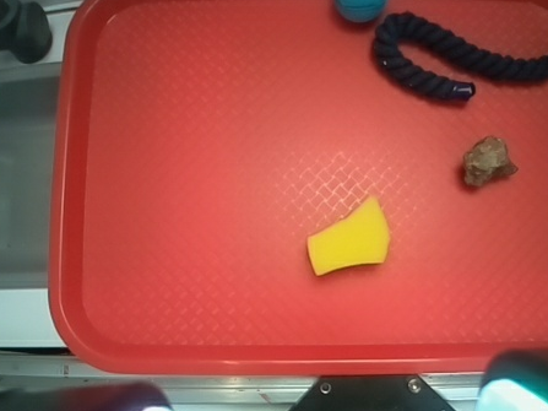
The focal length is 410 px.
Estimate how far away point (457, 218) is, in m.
0.30
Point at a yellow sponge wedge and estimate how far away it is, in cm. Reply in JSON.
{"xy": [348, 241], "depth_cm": 26.8}
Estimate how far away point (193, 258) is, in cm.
29.3
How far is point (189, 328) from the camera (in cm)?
28.9
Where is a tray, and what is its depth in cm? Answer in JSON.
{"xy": [207, 212], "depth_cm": 29.5}
